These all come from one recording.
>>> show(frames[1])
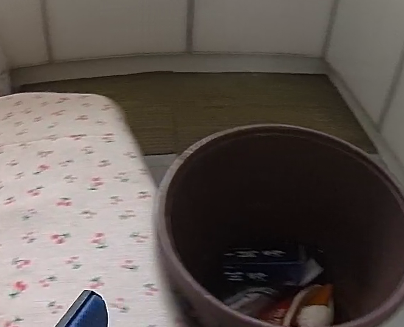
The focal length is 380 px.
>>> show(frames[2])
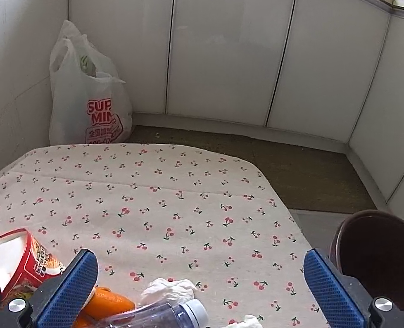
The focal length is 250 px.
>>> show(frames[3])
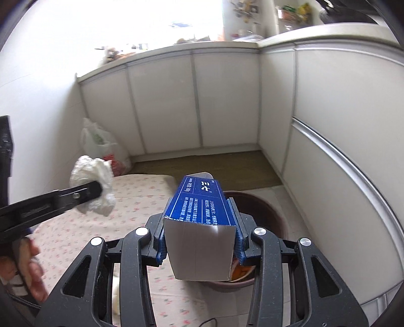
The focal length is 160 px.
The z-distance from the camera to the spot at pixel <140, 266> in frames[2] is 29 centimetres.
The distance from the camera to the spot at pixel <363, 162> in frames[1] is 39 centimetres.
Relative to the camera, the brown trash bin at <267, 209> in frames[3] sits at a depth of 36 centimetres.
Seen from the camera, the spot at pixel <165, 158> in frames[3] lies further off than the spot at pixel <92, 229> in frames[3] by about 76 centimetres.
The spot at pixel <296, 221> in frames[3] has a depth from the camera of 58 centimetres.
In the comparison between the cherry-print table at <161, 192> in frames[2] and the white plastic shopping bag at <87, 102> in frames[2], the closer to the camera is the cherry-print table.
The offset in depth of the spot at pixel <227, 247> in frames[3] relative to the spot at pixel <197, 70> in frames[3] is -70 centimetres.
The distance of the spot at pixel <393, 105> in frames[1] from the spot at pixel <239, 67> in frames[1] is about 50 centimetres.
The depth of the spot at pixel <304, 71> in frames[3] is 39 centimetres.
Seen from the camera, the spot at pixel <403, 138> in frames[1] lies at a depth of 67 centimetres.
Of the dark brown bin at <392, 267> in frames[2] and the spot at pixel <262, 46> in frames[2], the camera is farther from the spot at pixel <262, 46> in frames[2].
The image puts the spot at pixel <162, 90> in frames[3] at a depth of 83 centimetres.
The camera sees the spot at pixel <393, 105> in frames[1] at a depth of 70 centimetres.
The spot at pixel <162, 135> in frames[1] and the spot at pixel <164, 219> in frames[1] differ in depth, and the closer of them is the spot at pixel <164, 219> in frames[1].
